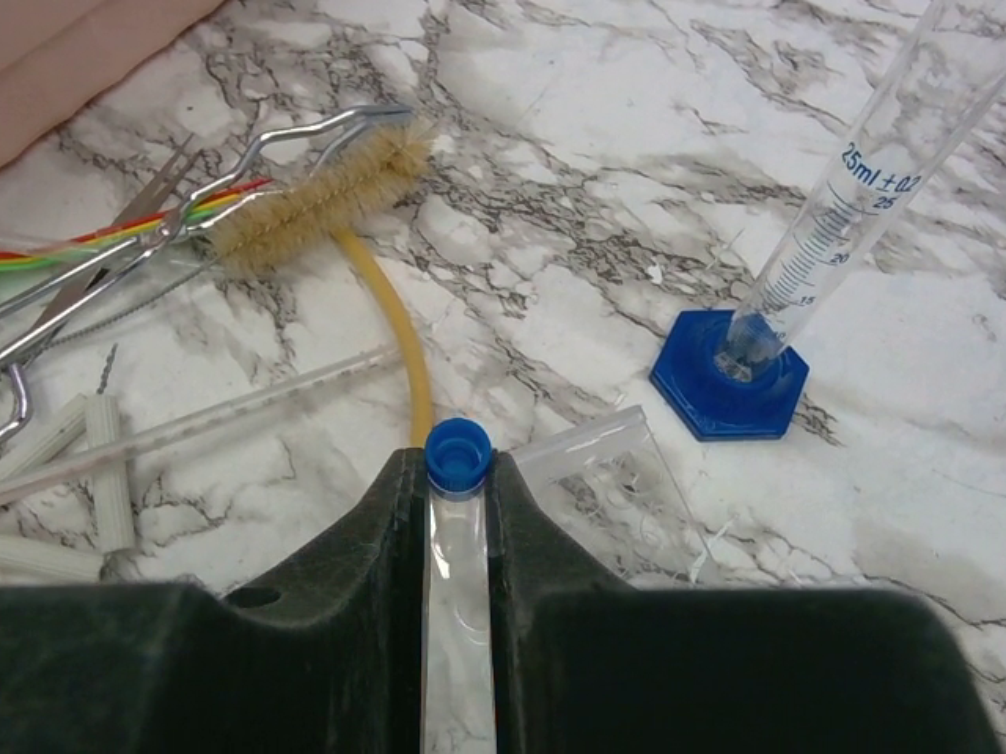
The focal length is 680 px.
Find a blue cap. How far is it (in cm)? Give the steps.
Location: (458, 448)
Endpoints: (458, 418), (458, 492)
Size in the image = 492 − 418 = 74 px
Actual size ≈ 1.4 cm
Depth = focal length × actual size ÷ size in the image = 680 × 1.4 ÷ 74 = 12.9 cm
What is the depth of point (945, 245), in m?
0.278
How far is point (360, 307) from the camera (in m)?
0.266
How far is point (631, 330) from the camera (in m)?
0.261
